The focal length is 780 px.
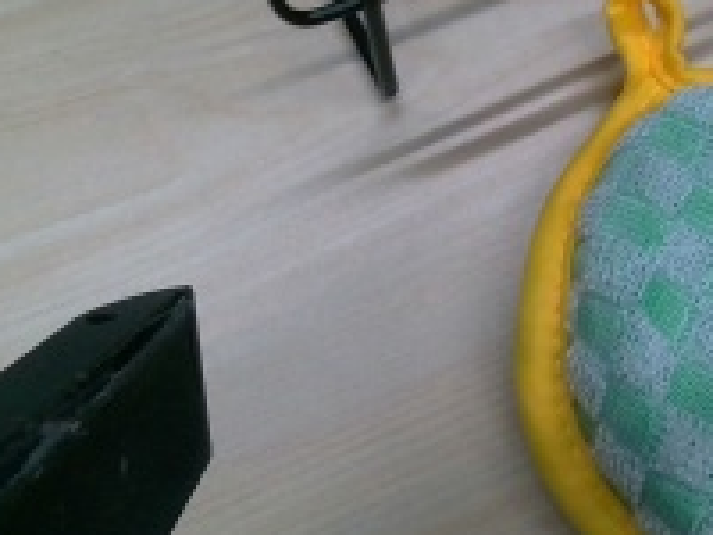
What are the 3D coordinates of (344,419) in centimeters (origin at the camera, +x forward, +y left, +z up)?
(16.7, 0.2, -3.2)

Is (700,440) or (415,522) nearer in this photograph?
(700,440)

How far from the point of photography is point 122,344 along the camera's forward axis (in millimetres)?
83

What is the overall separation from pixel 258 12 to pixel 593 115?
3.47 inches

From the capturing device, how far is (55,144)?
0.198m

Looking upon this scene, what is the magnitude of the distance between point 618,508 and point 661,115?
7.9 centimetres

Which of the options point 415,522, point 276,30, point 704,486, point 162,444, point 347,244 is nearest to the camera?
point 162,444

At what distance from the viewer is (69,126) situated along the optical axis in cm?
19.9

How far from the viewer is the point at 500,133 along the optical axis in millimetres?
184

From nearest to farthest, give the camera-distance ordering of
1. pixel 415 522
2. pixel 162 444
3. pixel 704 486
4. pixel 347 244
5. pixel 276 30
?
1. pixel 162 444
2. pixel 704 486
3. pixel 415 522
4. pixel 347 244
5. pixel 276 30

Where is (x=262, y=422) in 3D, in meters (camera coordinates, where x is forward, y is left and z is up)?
(0.169, 0.019, -0.033)

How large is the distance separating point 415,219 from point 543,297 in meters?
0.041

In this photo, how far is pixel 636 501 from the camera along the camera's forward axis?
0.428 feet

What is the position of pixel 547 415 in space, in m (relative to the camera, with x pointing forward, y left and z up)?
(0.147, -0.037, -0.029)

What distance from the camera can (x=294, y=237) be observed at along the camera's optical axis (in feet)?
0.598

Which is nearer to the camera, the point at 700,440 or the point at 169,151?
the point at 700,440

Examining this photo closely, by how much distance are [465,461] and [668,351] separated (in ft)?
0.166

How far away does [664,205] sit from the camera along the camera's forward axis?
139 mm

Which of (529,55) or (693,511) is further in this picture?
(529,55)

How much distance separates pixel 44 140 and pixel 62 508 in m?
0.145

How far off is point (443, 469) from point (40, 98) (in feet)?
0.427

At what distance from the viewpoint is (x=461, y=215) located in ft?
0.585

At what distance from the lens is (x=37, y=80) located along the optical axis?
204mm
